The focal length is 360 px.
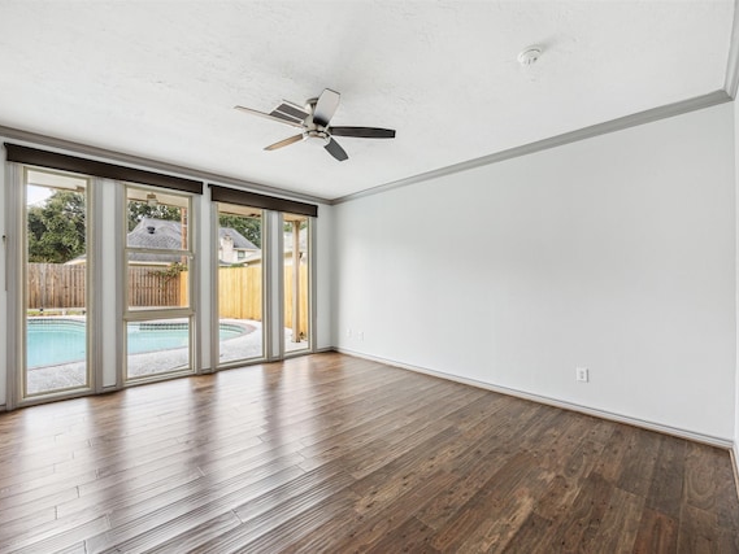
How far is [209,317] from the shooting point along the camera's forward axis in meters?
4.49

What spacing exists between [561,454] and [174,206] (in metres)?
4.67

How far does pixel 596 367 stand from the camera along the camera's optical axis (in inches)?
128

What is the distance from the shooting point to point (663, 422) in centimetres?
293

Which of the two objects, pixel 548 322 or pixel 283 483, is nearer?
pixel 283 483

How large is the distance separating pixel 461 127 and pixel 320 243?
3.18 m

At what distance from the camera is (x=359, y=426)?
2.96m

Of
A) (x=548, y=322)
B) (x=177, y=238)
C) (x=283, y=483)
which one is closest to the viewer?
(x=283, y=483)

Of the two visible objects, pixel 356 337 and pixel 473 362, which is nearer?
pixel 473 362

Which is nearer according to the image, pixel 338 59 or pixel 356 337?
pixel 338 59

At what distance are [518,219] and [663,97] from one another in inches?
55.4

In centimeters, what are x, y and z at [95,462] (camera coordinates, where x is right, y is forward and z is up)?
(-182, 228, -123)

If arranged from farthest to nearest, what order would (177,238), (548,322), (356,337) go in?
(356,337), (177,238), (548,322)

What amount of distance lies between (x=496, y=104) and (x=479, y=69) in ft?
1.77

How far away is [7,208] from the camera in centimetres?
316

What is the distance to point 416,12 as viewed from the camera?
186cm

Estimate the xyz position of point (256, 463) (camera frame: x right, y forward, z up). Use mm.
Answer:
(-751, 2324, -1234)

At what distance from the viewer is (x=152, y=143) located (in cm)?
349

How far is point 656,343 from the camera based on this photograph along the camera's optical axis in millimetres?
2952

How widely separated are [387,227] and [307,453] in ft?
11.0

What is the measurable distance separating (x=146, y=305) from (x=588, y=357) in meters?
4.67

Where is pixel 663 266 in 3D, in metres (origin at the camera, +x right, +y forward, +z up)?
(2.30, 2.91, 0.08)

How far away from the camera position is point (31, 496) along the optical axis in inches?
75.6
